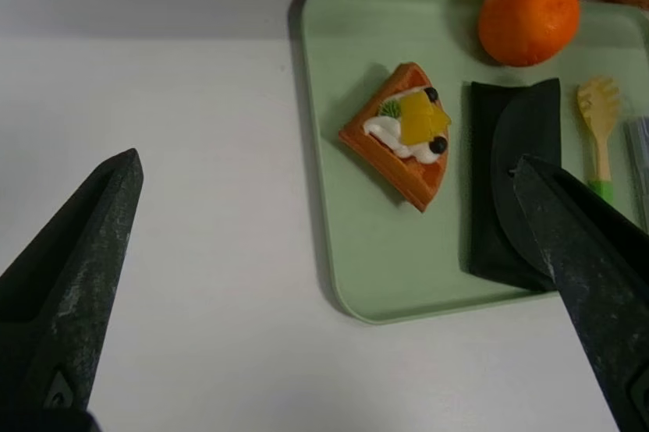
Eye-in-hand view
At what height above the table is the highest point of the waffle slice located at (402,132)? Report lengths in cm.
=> 5.6
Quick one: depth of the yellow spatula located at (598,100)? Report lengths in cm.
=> 46.1
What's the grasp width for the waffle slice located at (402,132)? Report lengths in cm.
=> 7.2
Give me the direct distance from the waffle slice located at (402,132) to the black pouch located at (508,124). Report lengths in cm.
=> 10.8
